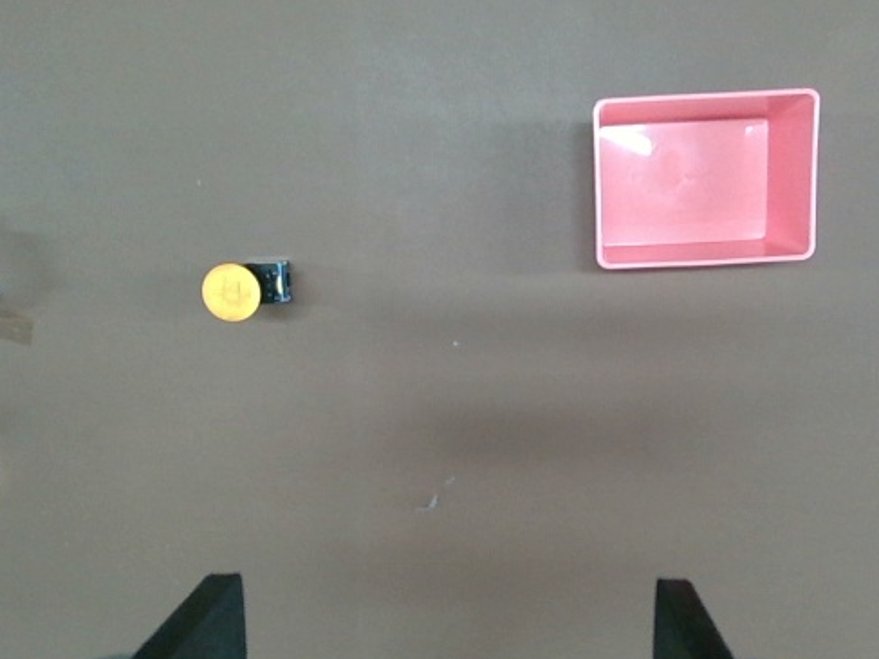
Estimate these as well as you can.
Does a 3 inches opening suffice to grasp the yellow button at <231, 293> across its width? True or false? true
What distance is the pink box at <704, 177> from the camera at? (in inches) 20.3 inches from the camera.
